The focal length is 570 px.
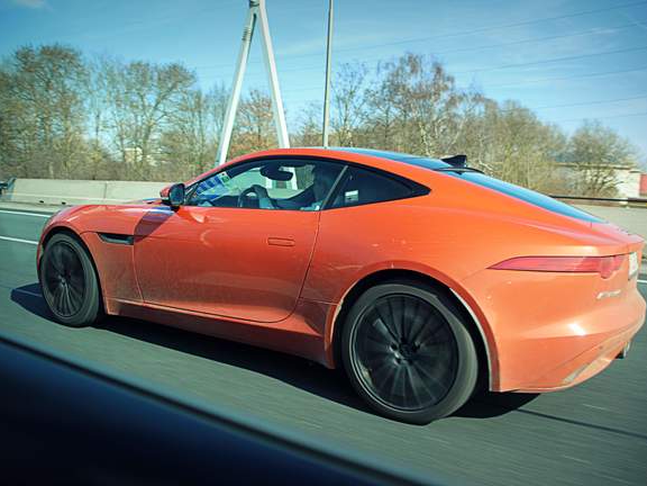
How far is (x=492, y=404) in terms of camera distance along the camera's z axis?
3.21 meters

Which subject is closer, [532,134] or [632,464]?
[632,464]

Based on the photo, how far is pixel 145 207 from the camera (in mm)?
4168

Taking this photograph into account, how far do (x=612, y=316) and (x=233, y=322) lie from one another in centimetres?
214

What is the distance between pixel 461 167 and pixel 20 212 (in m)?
14.2

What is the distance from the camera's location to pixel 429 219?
9.77 feet

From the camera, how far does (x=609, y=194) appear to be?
110ft

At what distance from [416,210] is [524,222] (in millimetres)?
551

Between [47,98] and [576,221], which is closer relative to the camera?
[576,221]

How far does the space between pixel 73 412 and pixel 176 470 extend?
198mm

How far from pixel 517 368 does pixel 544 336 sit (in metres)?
0.20

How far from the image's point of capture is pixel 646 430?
2.89 m

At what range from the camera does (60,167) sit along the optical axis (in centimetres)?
2718

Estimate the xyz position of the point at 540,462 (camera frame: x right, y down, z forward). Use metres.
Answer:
(0.96, 0.97, 2.51)

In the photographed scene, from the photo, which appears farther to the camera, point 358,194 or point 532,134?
point 532,134

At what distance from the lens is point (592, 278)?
2.73 meters

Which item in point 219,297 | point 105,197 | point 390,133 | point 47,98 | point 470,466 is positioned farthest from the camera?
point 390,133

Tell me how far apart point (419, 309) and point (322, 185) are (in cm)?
103

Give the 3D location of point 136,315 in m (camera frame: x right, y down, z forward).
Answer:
(-1.35, 0.52, 4.11)

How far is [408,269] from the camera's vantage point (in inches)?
114

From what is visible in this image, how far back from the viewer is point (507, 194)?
3.15 m

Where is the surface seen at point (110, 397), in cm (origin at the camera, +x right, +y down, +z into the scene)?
(-29, 21, 79)

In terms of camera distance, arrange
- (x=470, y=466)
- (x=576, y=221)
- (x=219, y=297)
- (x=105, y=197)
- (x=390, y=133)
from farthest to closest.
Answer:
(x=390, y=133) → (x=105, y=197) → (x=219, y=297) → (x=576, y=221) → (x=470, y=466)
